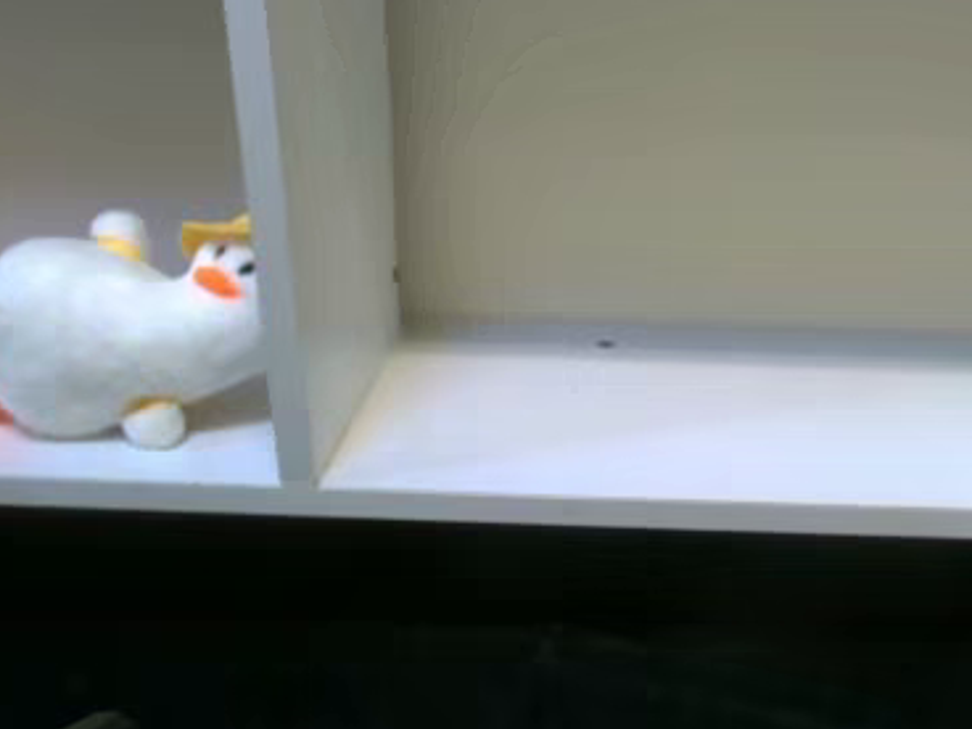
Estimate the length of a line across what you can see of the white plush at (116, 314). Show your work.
Real span ≈ 6.6 cm
Opposite edges: (113, 425), (118, 254)
Span in pixels = √((118 − 113)² + (425 − 254)²) = 171 px
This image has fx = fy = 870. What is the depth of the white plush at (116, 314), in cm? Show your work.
Depth = focal length × real span / span in pixels = 870 × 6.6 / 171 = 33.6 cm
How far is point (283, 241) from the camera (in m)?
0.28
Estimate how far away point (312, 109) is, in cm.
30.1
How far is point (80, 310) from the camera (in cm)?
31.6
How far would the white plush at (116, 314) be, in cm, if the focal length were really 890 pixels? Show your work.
Depth = focal length × real span / span in pixels = 890 × 6.6 / 171 = 34.4 cm
